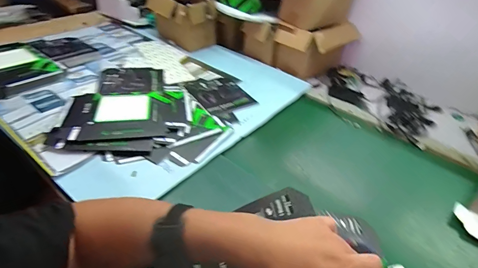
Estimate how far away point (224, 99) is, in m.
0.921
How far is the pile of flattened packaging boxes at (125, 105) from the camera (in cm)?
84.0
